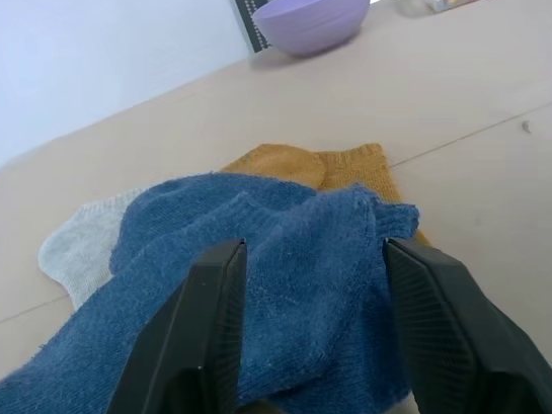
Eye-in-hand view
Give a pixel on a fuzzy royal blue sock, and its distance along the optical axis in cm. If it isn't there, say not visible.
258,292, 12.0 centimetres

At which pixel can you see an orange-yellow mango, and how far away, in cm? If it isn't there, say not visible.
not visible

